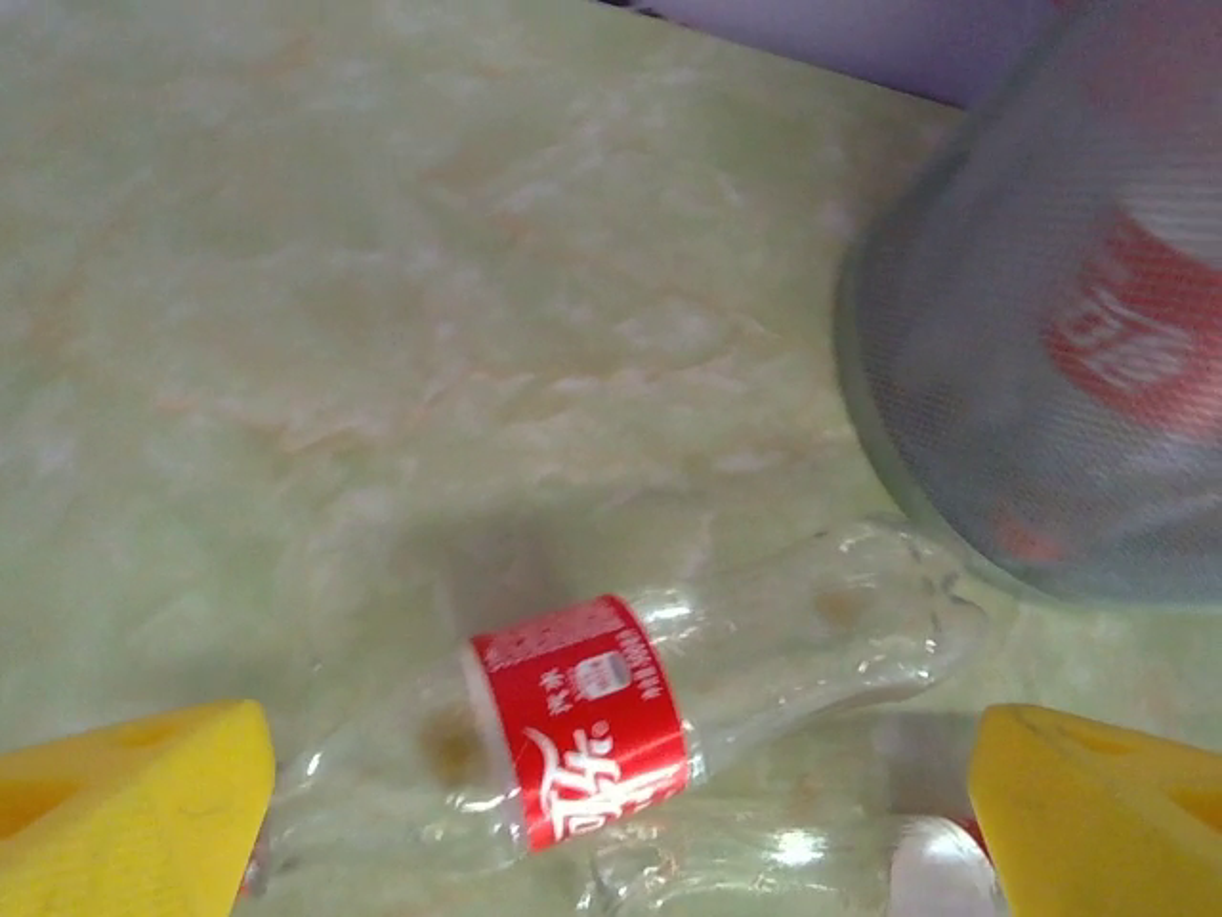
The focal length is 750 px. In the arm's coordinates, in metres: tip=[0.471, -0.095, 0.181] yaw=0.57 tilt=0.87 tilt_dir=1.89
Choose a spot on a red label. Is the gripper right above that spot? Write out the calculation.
Red label: pixel (1146, 327)
Spot straight below the gripper: (505, 698)
Error right in the image ≈ 0.153 m
Error up in the image ≈ 0.093 m
Image right, in the arm's axes = (cos(yaw), sin(yaw)) = (cos(0.57), sin(0.57)) = (0.842, 0.540)
Image up, in the arm's axes = (-sin(yaw), cos(yaw)) = (-0.540, 0.842)
Move = error right × image right + error up × image up = 0.153 × (0.842, 0.540) + 0.093 × (-0.540, 0.842) = (0.079, 0.161) m
Goal = tip + move = (0.471, -0.095) + (0.079, 0.161) = (0.550, 0.066) m
Distance to move = √(0.079² + 0.161²) = 0.179 m
Lined up (within 0.02 m)? 0.179 ≥ 0.02, so no
